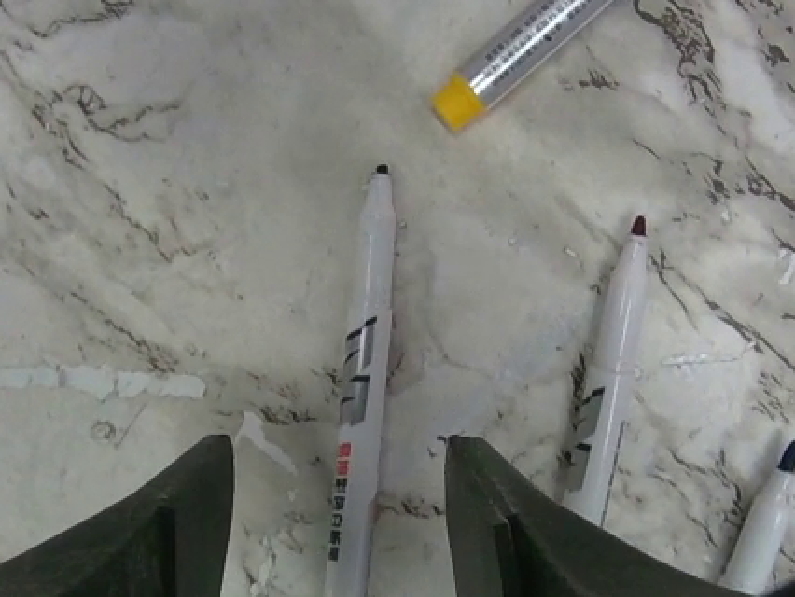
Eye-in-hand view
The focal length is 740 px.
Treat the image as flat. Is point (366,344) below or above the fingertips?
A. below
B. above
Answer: B
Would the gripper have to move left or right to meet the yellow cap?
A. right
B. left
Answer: A
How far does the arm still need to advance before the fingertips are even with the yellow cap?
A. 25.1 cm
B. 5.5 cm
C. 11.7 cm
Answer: B
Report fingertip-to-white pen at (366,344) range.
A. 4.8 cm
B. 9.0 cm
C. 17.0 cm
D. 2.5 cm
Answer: D
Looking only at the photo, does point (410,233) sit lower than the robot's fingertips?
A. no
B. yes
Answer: A
